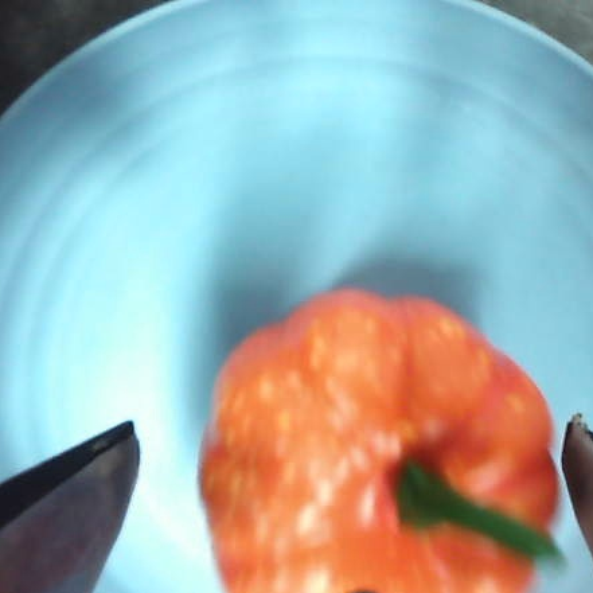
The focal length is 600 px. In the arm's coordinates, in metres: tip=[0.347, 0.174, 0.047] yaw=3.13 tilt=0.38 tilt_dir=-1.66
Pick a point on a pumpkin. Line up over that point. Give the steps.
Pumpkin: pixel (375, 457)
Spot straight below the gripper: (353, 438)
Gap right in the picture ≈ 0.003 m
Gap up in the picture ≈ 0.000 m
Picture right, in the arm's axes = (cos(yaw), sin(yaw)) = (cos(3.13), sin(3.13)) = (-1.000, 0.012)
Picture up, in the arm's axes = (-sin(yaw), cos(yaw)) = (-0.012, -1.000)
Move = gap right · picture right + gap up · picture up = 0.003 · (-1.000, 0.012) + 0.000 · (-0.012, -1.000) = (-0.003, 0.000) m
Target = tip + move = (0.347, 0.174) + (-0.003, 0.000) = (0.344, 0.174) m
Length of the move = √((-0.003)² + 0.000²) = 0.003 m
Lined up already (within 0.02 m)? 0.003 < 0.02, so yes
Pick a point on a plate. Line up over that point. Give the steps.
Plate: pixel (315, 162)
Spot straight below the gripper: (353, 438)
Gap right in the picture ≈ -0.011 m
Gap up in the picture ≈ 0.069 m
Picture right, in the arm's axes = (cos(yaw), sin(yaw)) = (cos(3.13), sin(3.13)) = (-1.000, 0.012)
Picture up, in the arm's axes = (-sin(yaw), cos(yaw)) = (-0.012, -1.000)
Move = gap right · picture right + gap up · picture up = -0.011 · (-1.000, 0.012) + 0.069 · (-0.012, -1.000) = (0.010, -0.069) m
Target = tip + move = (0.347, 0.174) + (0.010, -0.069) = (0.357, 0.105) m
Length of the move = √(0.010² + (-0.069)²) = 0.070 m
Lined up already (within 0.02 m)? 0.070 ≥ 0.02, so no
